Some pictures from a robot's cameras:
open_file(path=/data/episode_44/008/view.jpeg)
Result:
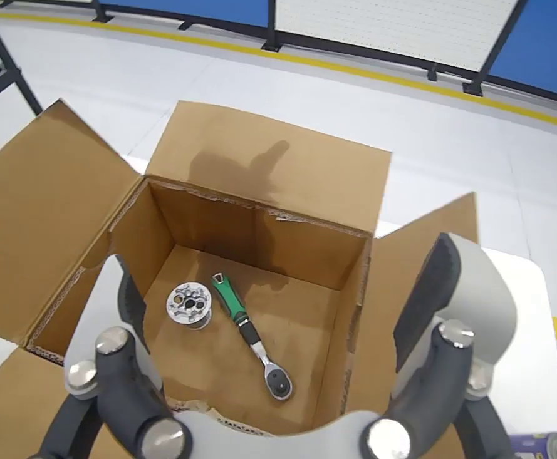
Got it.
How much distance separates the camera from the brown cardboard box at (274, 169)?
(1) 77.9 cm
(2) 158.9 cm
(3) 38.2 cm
3
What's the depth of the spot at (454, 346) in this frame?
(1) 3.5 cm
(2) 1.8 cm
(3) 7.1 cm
3
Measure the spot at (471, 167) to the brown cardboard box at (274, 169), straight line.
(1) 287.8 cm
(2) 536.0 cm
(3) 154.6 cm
3
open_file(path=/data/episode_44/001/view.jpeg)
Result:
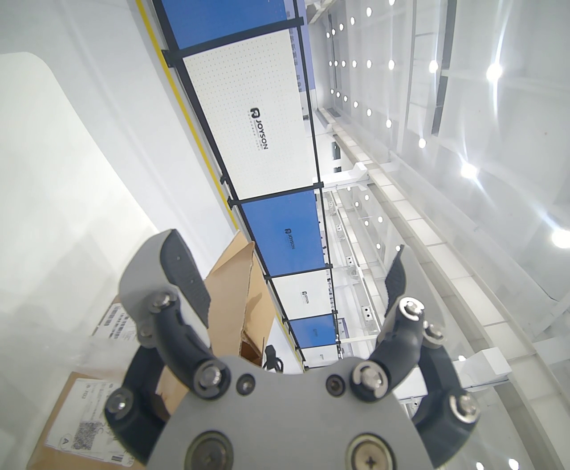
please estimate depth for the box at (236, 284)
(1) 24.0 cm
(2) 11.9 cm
1
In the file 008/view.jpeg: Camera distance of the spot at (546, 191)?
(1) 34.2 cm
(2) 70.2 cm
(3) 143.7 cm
3
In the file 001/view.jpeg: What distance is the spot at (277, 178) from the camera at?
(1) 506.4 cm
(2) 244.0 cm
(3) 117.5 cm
2
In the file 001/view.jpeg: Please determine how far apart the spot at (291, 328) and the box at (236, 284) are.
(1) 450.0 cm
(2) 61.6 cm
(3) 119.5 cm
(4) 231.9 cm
1
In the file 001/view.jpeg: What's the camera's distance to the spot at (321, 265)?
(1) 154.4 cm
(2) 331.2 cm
2
